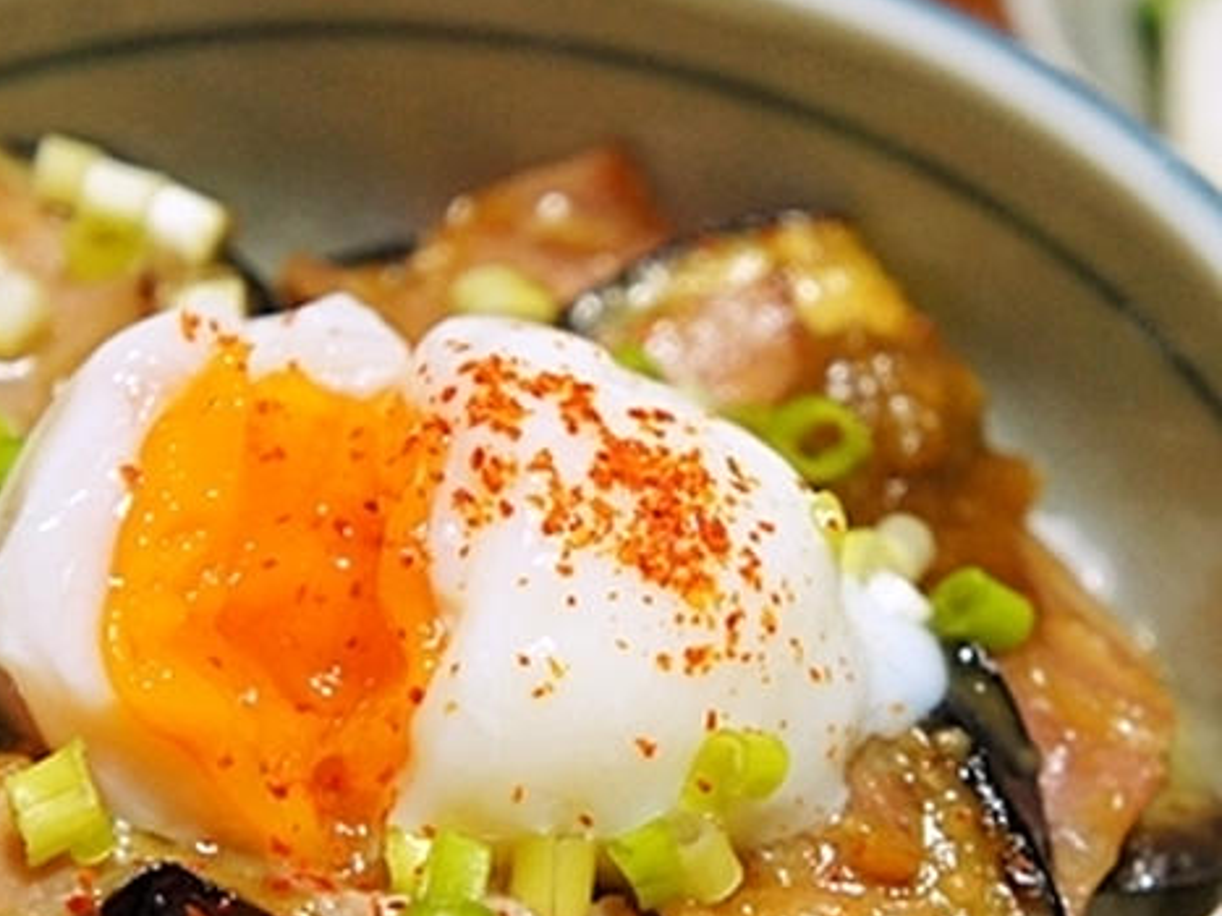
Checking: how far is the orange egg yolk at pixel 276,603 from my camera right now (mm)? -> 284 millimetres
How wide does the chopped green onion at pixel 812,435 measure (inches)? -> 0.3 inches
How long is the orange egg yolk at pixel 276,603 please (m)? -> 0.037 metres
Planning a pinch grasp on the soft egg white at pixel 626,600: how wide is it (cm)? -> 4.4 centimetres
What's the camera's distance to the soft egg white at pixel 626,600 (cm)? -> 28.4 centimetres
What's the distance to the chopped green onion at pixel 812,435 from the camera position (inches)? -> 12.8 inches
